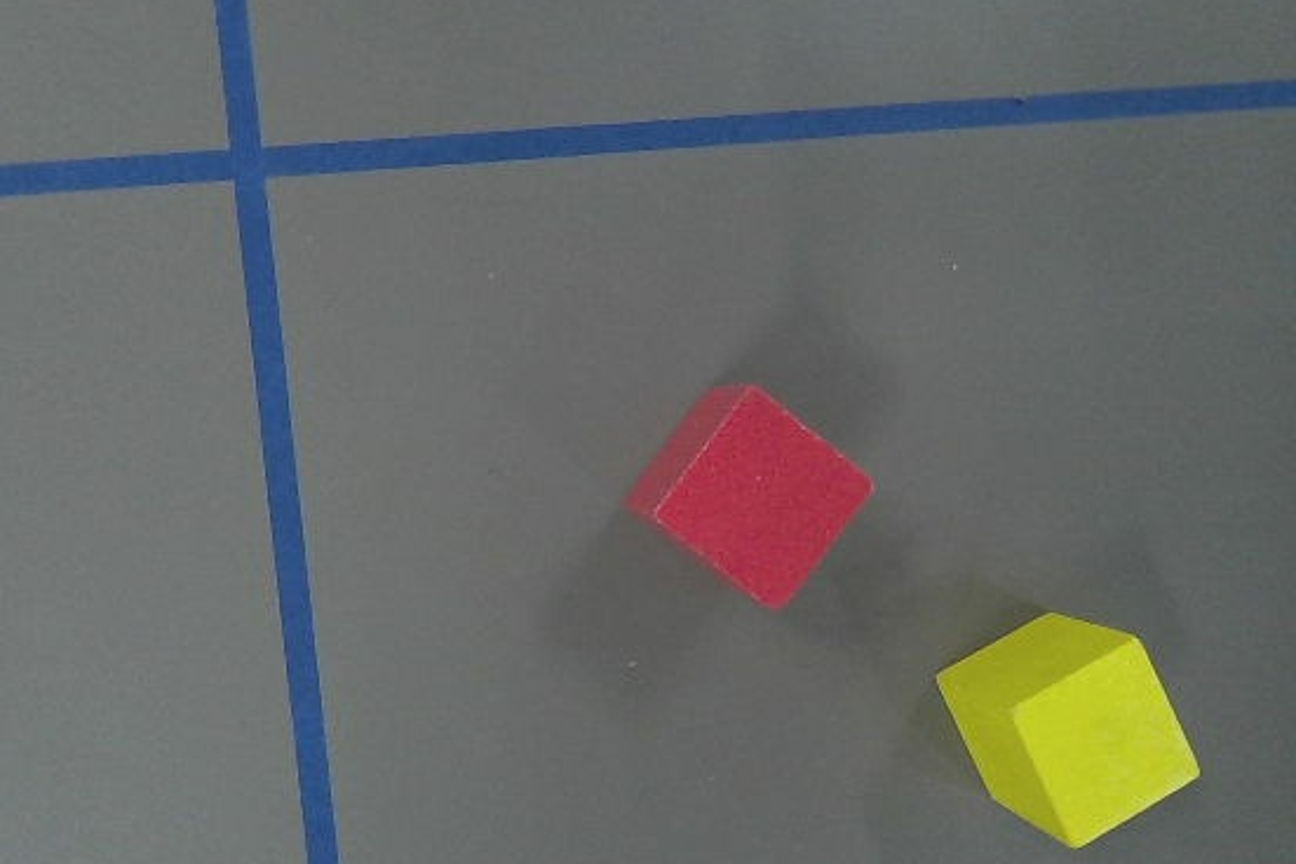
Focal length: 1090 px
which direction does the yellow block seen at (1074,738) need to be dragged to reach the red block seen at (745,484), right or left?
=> left
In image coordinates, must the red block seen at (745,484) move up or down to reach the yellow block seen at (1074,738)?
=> down
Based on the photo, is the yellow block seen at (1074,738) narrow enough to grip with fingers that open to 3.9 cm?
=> no
